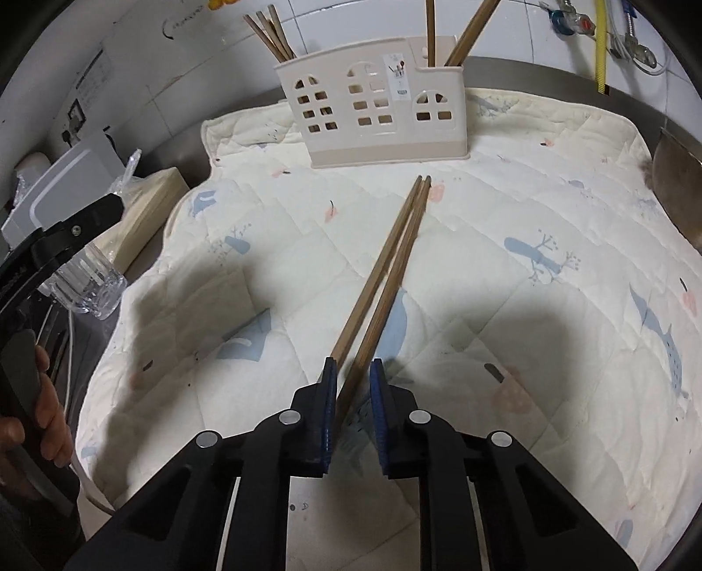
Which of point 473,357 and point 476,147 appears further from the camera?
point 476,147

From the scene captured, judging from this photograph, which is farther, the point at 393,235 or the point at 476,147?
the point at 476,147

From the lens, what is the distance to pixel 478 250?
168 millimetres

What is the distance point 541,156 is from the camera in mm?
229

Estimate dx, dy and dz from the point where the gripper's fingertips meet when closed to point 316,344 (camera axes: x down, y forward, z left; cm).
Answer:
(-1.0, 2.6, 2.0)

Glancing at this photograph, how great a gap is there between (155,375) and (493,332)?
24.0 centimetres

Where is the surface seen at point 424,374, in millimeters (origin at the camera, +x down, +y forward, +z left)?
(38, 128, -37)

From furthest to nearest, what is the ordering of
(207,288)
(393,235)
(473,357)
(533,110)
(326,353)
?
1. (533,110)
2. (207,288)
3. (393,235)
4. (326,353)
5. (473,357)

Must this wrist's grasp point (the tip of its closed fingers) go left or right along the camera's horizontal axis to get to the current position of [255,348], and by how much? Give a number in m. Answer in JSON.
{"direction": "left", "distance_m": 0.062}

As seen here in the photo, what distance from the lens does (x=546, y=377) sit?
0.11 metres

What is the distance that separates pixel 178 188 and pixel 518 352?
0.55m

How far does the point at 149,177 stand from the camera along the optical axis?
1.261 ft

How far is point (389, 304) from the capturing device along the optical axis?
0.16 m

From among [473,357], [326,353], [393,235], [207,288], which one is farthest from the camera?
[207,288]

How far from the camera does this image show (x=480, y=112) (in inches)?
10.57

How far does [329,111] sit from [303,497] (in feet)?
1.06

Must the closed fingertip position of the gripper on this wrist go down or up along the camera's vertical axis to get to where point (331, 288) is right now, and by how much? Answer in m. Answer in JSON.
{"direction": "up", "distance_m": 0.043}

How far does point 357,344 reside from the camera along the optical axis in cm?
14.9

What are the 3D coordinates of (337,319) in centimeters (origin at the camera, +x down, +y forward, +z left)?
(1.3, 16.2, 0.8)

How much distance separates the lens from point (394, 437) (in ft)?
0.24

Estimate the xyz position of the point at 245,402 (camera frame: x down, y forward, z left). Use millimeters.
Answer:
(61, 142, 62)

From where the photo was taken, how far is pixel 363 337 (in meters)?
0.15

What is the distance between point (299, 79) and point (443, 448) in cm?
31.6

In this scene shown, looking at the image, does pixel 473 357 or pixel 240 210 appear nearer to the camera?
pixel 473 357

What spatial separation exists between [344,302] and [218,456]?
12.2 cm

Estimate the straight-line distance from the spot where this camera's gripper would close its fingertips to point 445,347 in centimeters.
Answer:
5.0

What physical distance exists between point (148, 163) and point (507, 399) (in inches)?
27.57
